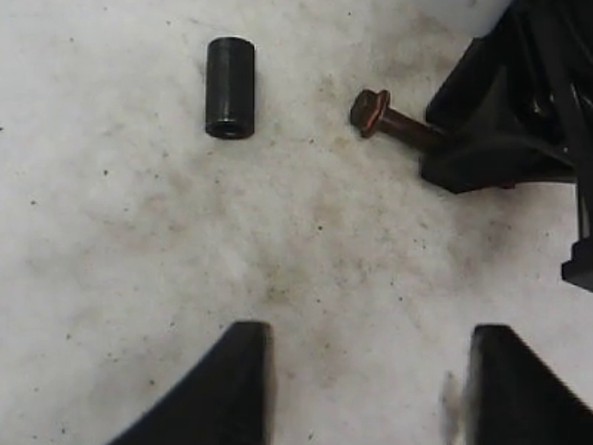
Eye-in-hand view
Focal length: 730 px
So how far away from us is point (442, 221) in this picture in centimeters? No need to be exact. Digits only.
28

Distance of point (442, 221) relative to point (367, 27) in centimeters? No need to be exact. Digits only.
9

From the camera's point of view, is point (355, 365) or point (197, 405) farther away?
point (355, 365)

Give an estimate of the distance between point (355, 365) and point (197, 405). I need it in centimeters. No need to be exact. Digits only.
17

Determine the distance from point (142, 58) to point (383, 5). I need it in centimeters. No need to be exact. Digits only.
11

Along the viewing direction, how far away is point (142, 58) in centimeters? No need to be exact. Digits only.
27

